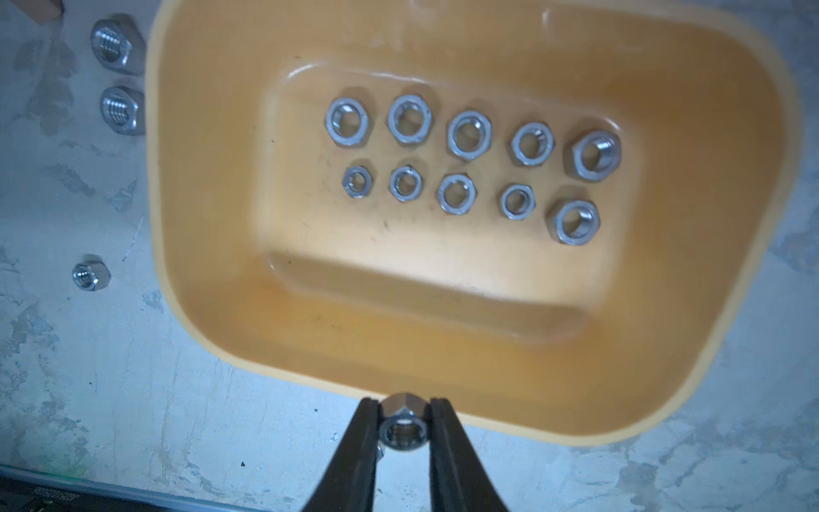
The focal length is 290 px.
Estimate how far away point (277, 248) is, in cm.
19.9
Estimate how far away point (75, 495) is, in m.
0.27
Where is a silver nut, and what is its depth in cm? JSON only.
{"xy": [601, 141], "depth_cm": 15.8}
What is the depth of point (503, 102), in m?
0.17
